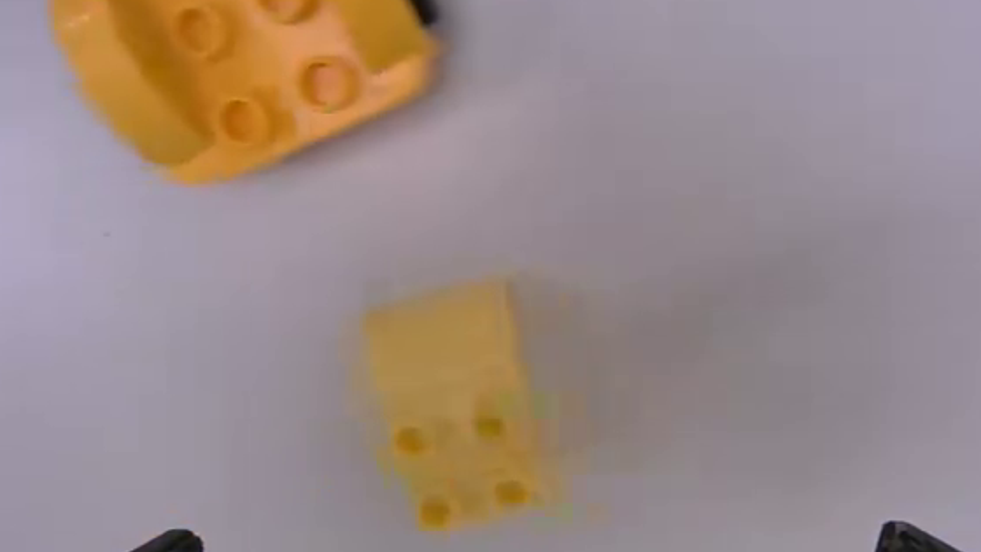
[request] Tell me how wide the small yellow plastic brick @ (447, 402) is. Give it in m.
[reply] Roughly 0.031 meters
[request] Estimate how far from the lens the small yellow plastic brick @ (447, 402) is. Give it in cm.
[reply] Roughly 13.8 centimeters
